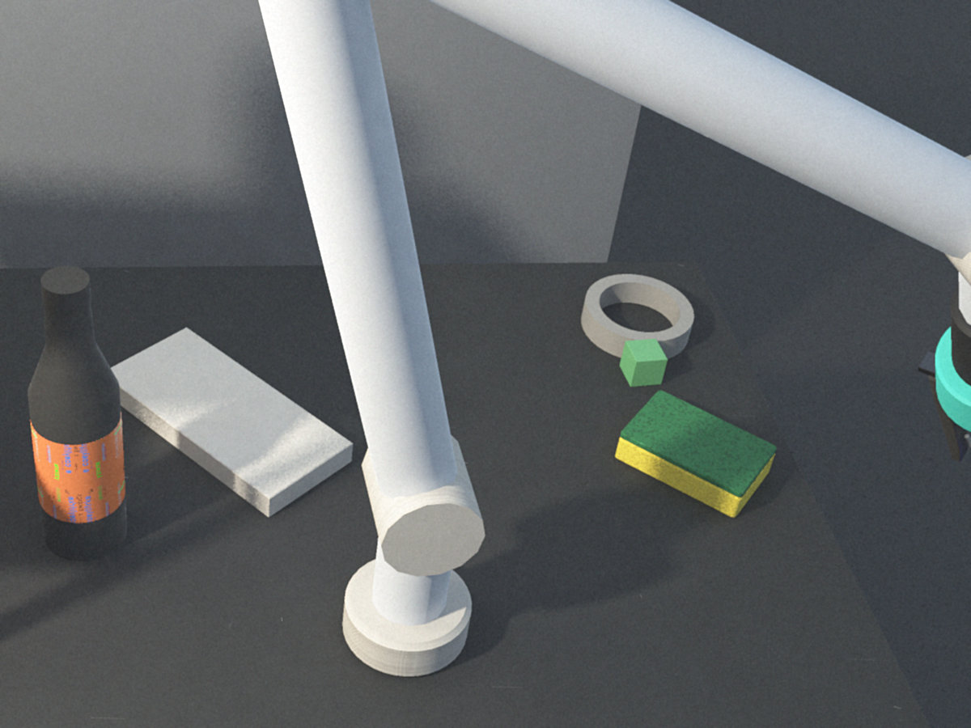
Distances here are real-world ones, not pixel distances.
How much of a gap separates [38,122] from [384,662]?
0.792 m

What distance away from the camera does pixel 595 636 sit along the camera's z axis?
1030 mm

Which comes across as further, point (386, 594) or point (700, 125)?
point (386, 594)

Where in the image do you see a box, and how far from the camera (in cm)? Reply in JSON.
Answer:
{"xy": [230, 421], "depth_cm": 112.7}

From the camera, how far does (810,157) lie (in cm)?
74.8

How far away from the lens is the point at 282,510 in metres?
1.089

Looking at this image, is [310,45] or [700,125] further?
[700,125]

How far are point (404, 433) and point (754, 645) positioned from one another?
0.352 m

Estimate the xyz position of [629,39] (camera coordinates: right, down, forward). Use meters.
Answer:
(0.070, -0.158, 0.691)

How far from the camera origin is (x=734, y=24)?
3.285 metres

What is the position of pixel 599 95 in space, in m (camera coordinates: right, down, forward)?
(0.127, -0.300, 1.587)

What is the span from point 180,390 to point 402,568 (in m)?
0.323

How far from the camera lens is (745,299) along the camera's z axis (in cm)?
243.8

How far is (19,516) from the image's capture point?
1.051m

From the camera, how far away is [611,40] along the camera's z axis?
69.0cm

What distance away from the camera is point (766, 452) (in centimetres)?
116.5

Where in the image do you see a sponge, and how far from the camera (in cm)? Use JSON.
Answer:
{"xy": [696, 452], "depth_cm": 115.5}

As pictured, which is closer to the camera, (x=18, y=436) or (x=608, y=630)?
(x=608, y=630)

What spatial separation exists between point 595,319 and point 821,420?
1.027 m
